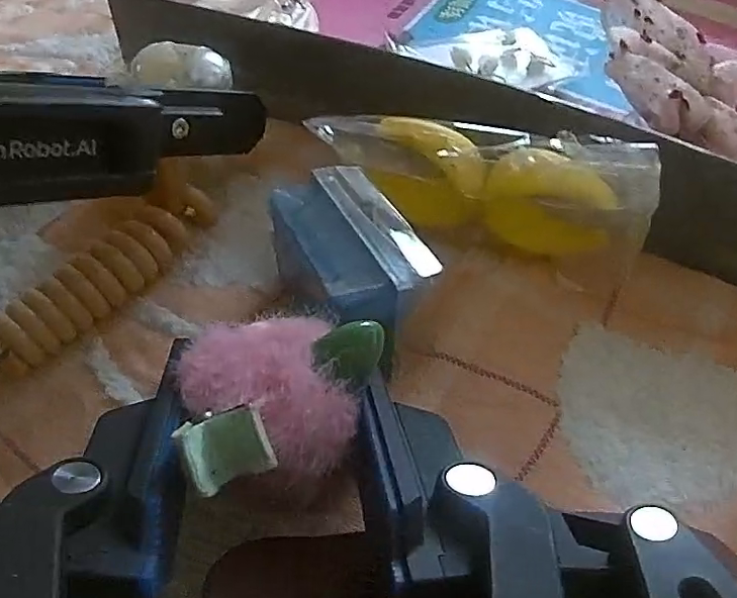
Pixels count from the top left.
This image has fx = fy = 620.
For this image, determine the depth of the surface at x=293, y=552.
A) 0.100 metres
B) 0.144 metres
A
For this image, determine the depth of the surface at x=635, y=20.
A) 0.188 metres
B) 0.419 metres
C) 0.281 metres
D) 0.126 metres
A
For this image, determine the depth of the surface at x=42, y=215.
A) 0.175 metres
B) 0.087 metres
A
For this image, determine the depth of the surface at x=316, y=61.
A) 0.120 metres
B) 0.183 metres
B
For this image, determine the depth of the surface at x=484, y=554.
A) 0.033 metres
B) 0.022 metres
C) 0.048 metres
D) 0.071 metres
D
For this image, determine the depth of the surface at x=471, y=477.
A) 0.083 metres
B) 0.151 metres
A
